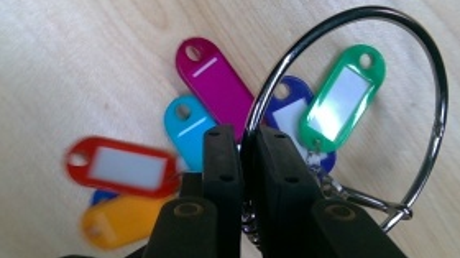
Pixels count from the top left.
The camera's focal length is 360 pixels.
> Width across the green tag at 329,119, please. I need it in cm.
In reality, the green tag at 329,119 is 2.0 cm wide.
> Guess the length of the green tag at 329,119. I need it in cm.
The actual length of the green tag at 329,119 is close to 4.9 cm.
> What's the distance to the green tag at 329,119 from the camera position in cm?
In this image, the depth of the green tag at 329,119 is roughly 14.9 cm.
